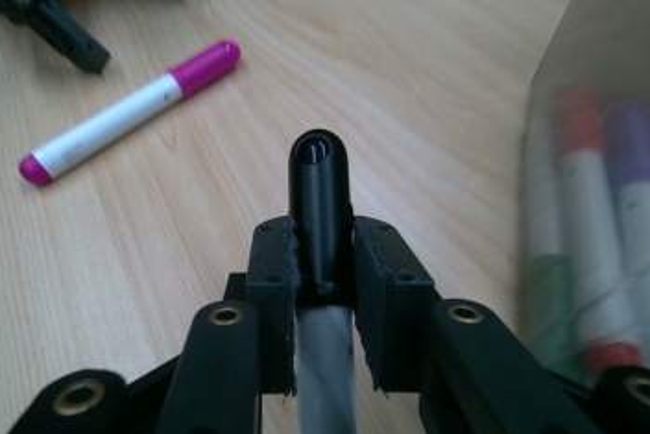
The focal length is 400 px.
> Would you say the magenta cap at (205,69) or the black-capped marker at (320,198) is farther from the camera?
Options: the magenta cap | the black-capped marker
the magenta cap
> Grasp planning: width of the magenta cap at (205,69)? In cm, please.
1.7cm
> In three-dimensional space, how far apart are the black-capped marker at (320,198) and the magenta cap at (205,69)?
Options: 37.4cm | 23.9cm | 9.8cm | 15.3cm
15.3cm
